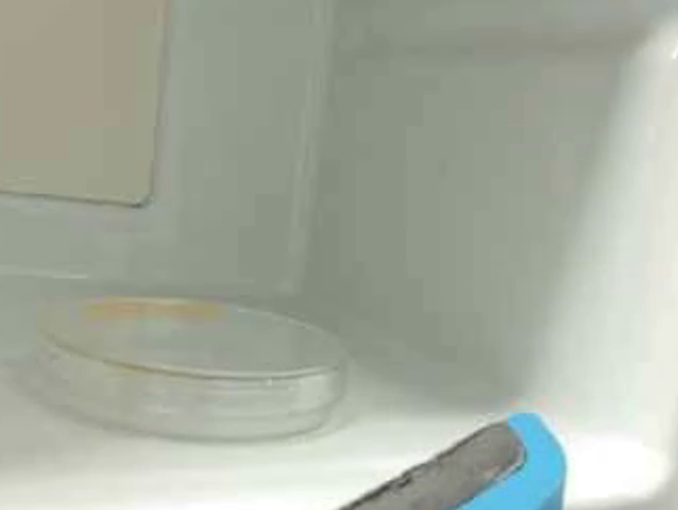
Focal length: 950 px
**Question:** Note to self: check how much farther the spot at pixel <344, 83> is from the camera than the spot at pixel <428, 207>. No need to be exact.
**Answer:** about 76 millimetres

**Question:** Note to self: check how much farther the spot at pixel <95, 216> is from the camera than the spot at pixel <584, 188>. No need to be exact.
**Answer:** about 153 millimetres

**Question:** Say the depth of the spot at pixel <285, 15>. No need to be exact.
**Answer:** about 487 millimetres

